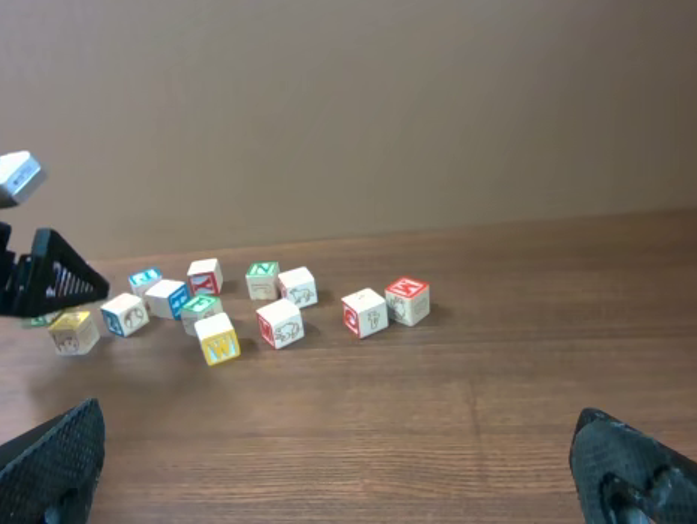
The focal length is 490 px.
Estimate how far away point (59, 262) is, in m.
0.365
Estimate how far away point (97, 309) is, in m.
0.535
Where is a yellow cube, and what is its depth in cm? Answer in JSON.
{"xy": [214, 328], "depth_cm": 42.1}
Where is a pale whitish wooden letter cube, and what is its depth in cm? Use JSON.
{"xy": [364, 304], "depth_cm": 43.0}
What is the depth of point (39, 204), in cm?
64.3
